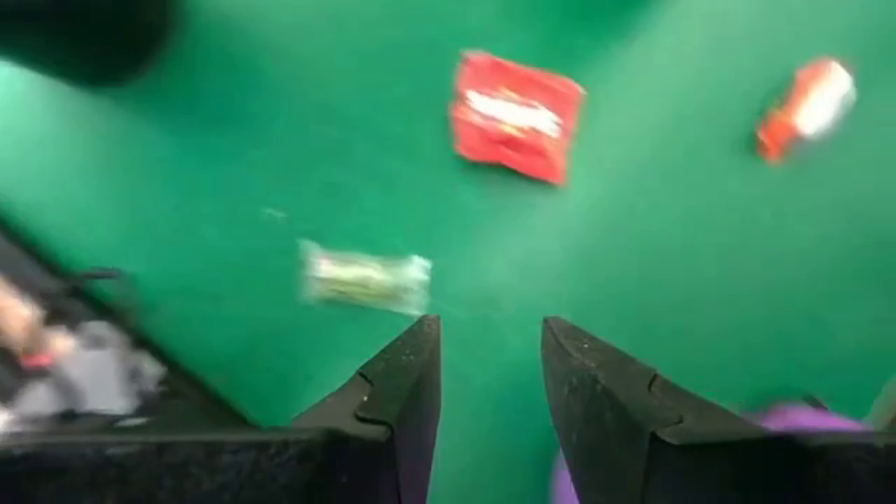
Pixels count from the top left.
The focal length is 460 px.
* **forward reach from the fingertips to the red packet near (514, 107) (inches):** 8.4
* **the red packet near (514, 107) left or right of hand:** right
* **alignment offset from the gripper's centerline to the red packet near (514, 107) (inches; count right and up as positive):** [1.2, 1.8]
